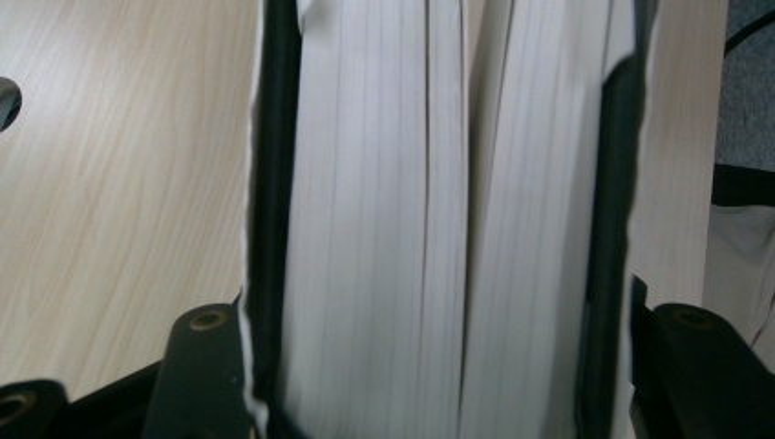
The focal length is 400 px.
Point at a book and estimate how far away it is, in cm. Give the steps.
Position in the image: (439, 222)
Opposite edges: (292, 202), (588, 229)
Span in pixels = sqrt((588 - 292)**2 + (229 - 202)**2) = 297 px
Physical span ~ 4.6 cm
Distance = focal length * physical span / span in pixels = 400 * 4.6 / 297 = 6.2 cm
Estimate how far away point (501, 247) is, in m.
0.061
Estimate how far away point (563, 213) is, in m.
0.060
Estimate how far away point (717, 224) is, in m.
0.302
